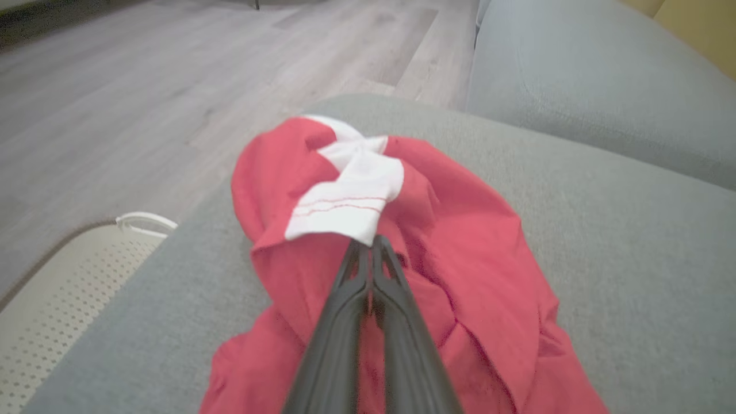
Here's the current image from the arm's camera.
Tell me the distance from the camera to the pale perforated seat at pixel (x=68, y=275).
40.9 cm.

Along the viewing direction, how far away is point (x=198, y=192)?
66.5 cm.

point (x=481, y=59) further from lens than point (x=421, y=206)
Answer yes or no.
Yes.

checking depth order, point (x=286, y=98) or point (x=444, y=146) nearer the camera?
Point (x=444, y=146).

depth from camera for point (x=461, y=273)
13.0 cm.

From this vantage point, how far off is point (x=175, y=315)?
15.4 cm.

